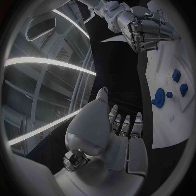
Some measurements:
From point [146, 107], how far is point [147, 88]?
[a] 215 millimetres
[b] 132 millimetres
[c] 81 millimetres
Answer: c
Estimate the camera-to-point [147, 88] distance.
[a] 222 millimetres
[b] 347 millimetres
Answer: a
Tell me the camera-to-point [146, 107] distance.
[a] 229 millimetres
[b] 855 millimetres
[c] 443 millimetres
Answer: a
